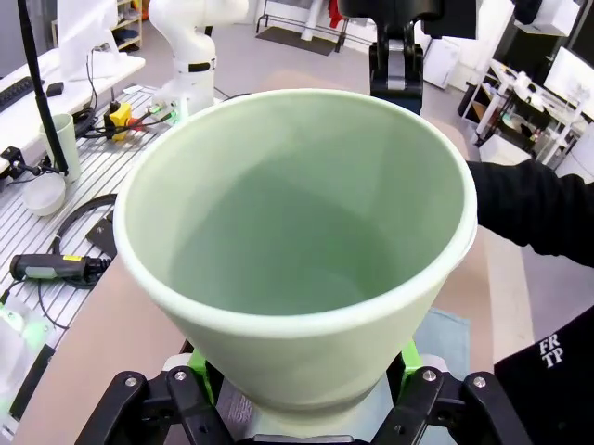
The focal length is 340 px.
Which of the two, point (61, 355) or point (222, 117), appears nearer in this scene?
point (222, 117)

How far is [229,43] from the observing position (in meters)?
3.164

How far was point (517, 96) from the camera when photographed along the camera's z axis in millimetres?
2150

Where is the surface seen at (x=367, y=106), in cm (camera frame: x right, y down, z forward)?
(2.2, -4.1, 9.9)

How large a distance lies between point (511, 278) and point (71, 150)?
7.235 feet

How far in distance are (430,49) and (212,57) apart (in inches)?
138.26

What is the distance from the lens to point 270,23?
3654 mm

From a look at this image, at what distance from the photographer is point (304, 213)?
0.134m

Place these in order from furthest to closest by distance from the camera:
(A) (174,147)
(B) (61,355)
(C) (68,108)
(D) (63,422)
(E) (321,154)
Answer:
(C) (68,108) > (B) (61,355) > (D) (63,422) > (E) (321,154) > (A) (174,147)

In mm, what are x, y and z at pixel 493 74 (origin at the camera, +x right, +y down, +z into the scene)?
(1953, -1616, 2706)

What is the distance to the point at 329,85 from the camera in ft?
3.017

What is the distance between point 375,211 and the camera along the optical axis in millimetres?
120

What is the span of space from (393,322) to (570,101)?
3.338 meters

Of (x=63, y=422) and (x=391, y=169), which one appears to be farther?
(x=63, y=422)

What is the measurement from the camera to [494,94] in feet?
8.320

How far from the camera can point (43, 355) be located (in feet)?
1.436

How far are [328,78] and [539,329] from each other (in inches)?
106.66

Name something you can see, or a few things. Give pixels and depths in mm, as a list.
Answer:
- pale green tumbler (297, 241): 143 mm
